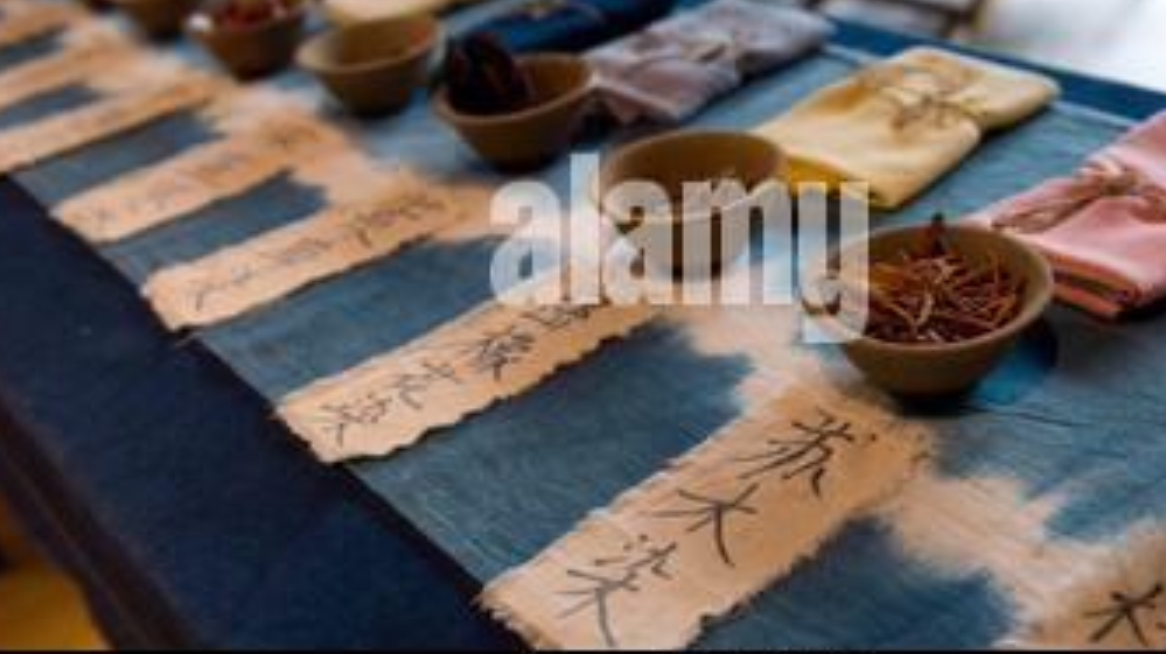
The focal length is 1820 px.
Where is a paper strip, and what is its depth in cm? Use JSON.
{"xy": [709, 526], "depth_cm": 66.2}
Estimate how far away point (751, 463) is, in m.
0.689
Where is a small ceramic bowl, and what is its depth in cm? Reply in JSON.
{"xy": [936, 354], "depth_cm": 67.3}
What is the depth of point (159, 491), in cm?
73.1
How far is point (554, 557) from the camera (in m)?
0.659
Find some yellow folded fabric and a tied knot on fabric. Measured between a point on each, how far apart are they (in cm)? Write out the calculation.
Yellow folded fabric: pixel (901, 120), depth ≈ 89.9 cm
Tied knot on fabric: pixel (1094, 194), depth ≈ 79.4 cm
Difference in the image plane ≈ 8.3 cm
Depth difference = 89.9 - 79.4 = 10.5 cm
Straight-line distance = √(difference in the image plane² + depth difference²) = √(8.3² + 10.5²) = 13.4 cm
